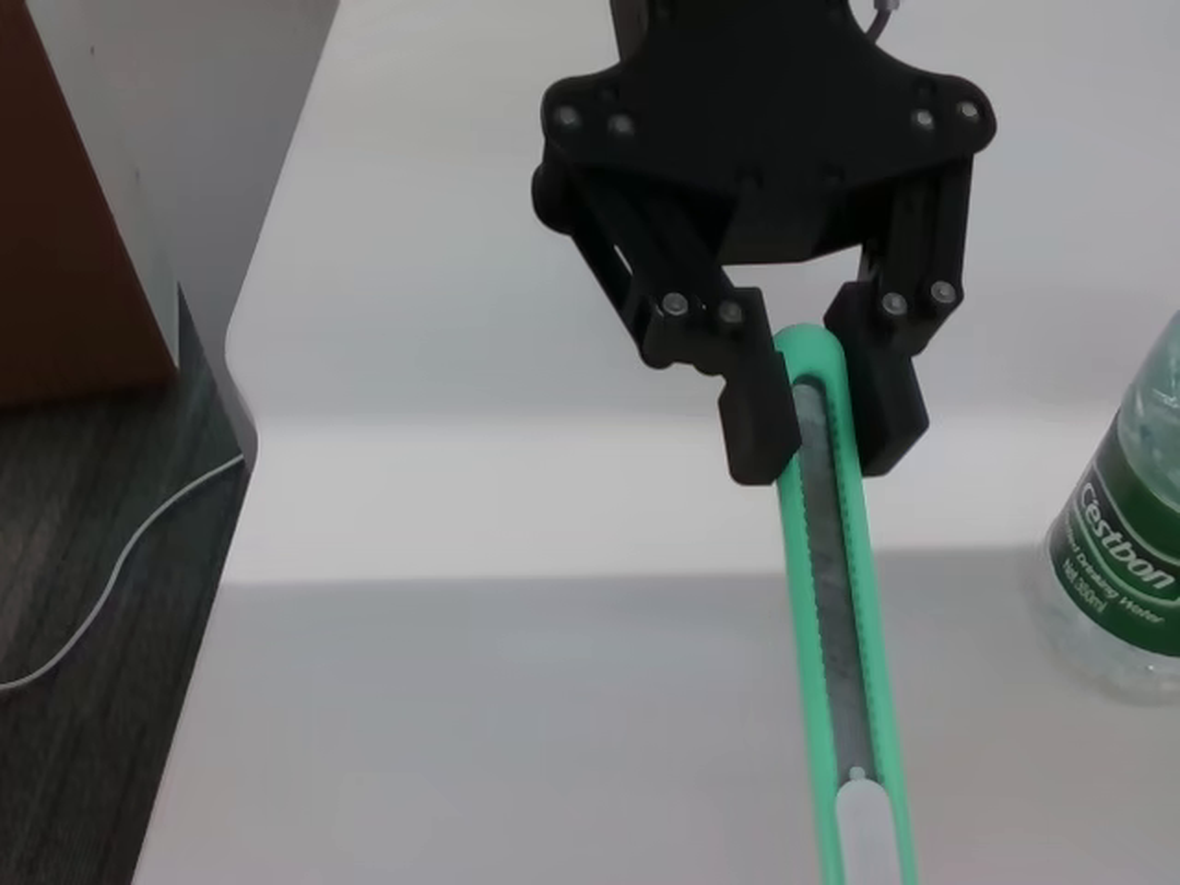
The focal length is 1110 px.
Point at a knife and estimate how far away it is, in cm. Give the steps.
Pixel: (830, 609)
Endpoints: (791, 612), (879, 601)
Span in the image = √((879 - 791)² + (612 - 601)²) = 89 px
Physical span ≈ 1.5 cm
Depth = focal length · physical span / span in the image = 1110 · 1.5 / 89 = 18.7 cm
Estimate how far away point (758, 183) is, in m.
0.20
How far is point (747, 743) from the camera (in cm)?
31.8
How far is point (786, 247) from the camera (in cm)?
21.4
